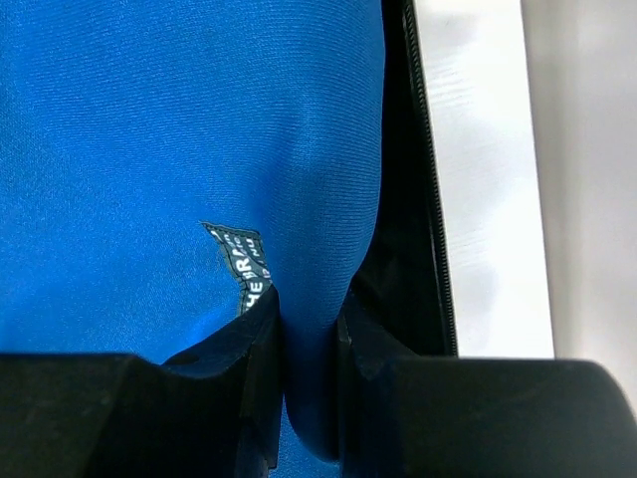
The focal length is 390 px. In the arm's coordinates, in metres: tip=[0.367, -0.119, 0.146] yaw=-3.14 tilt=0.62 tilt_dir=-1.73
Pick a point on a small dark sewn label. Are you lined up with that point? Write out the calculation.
Small dark sewn label: at (243, 266)
Going straight down, the gripper lands at: (311, 286)
Gap right in the image ≈ -0.027 m
Gap up in the image ≈ 0.002 m
Image right, in the arm's axes = (cos(yaw), sin(yaw)) = (cos(-3.14), sin(-3.14)) = (-1.000, -0.002)
Image up, in the arm's axes = (-sin(yaw), cos(yaw)) = (0.002, -1.000)
Move = gap right × image right + gap up × image up = -0.027 × (-1.000, -0.002) + 0.002 × (0.002, -1.000) = (0.027, -0.002) m
New position = tip + move = (0.367, -0.119) + (0.027, -0.002) = (0.394, -0.121) m
Length of the move = √(0.027² + (-0.002)²) = 0.027 m
Lined up (within 0.02 m)? 0.027 ≥ 0.02, so no
